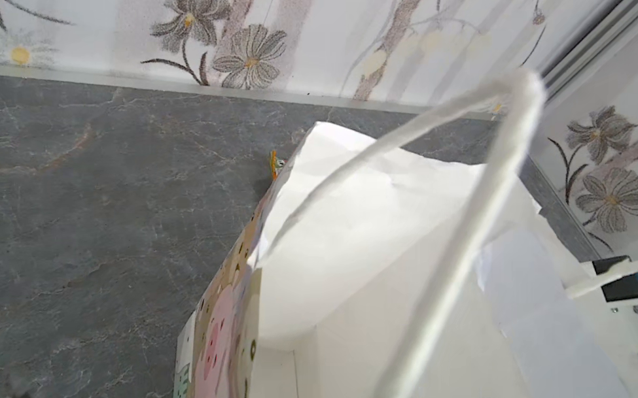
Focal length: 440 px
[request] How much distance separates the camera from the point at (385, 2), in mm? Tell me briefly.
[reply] Somewhere near 610 mm.
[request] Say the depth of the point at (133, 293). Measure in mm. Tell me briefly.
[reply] Around 374 mm.
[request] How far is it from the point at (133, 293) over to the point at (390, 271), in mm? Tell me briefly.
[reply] About 225 mm, straight-line.
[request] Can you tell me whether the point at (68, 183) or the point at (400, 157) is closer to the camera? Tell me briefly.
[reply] The point at (400, 157), I think.
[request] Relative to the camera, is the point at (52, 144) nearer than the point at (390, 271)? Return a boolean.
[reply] false
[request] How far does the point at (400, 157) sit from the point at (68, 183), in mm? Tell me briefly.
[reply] Estimated: 339 mm.
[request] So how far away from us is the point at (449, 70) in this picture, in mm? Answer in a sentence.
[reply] Its depth is about 778 mm.
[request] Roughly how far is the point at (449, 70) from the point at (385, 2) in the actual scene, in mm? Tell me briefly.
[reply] About 216 mm apart.
